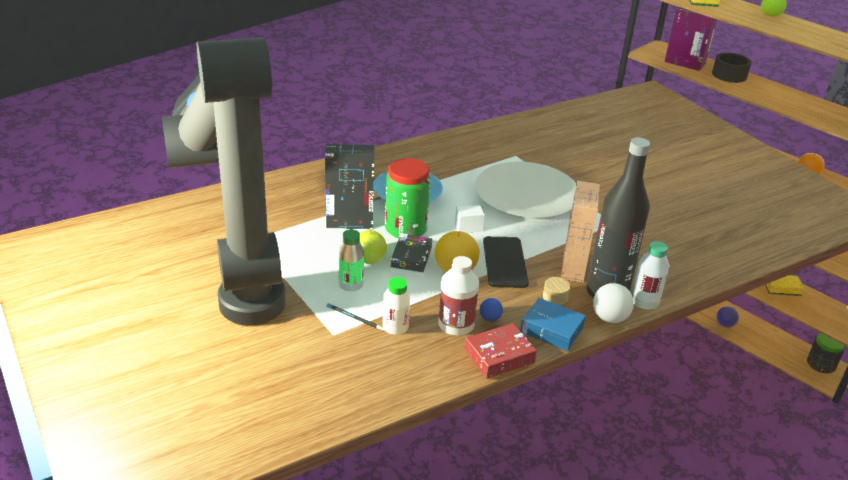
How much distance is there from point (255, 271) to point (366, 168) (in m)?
0.321

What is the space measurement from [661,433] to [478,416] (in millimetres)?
496

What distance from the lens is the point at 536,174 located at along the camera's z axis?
1.859 m

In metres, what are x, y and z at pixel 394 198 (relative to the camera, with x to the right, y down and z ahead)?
(-0.054, -0.076, 1.602)

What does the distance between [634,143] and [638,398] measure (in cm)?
126.5

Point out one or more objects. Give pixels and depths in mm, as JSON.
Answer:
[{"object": "phone", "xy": [505, 262], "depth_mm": 1597}]

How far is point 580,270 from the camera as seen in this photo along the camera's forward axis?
1559mm

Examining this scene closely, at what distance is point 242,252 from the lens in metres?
1.371

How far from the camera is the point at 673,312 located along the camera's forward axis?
152.2 cm

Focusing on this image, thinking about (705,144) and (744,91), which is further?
(744,91)

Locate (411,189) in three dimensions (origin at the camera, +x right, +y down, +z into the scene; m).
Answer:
(-0.023, -0.092, 1.582)

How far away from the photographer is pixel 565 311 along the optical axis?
1.458 m

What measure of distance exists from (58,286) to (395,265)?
58.0 centimetres

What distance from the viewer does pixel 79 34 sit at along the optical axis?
3.851 metres

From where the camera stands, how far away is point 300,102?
3843 millimetres

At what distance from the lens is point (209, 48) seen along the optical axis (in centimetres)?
118.4

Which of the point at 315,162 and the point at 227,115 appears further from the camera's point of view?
the point at 315,162

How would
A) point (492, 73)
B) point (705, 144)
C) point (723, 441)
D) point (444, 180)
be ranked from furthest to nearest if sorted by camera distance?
point (492, 73) → point (723, 441) → point (705, 144) → point (444, 180)
